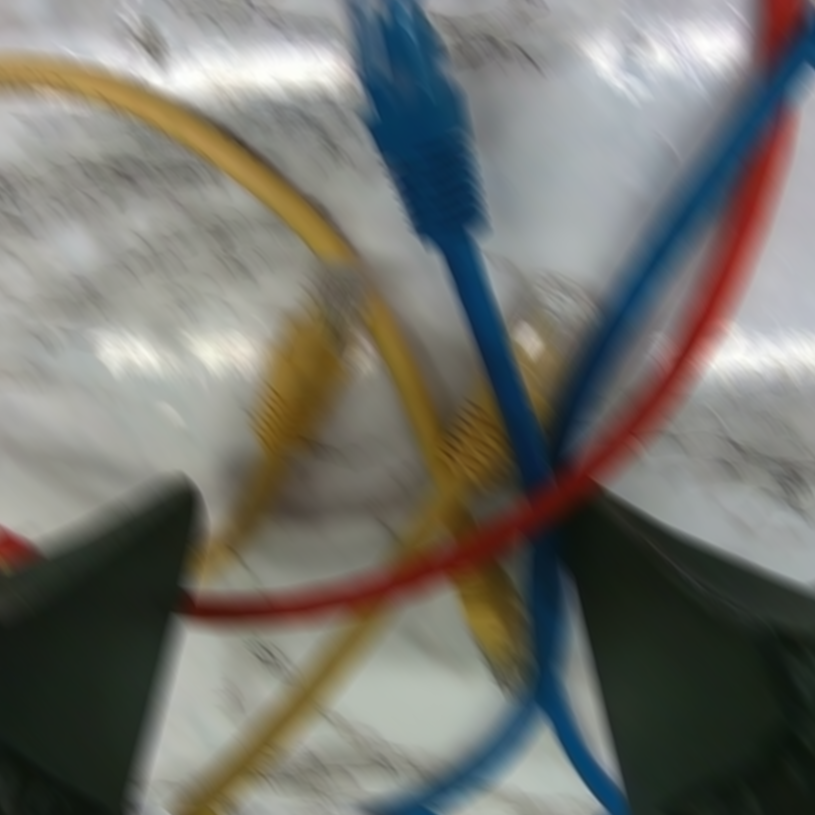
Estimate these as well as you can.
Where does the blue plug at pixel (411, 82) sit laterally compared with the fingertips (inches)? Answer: right 0.3 inches
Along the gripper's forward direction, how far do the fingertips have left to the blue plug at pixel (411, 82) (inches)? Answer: 0.7 inches
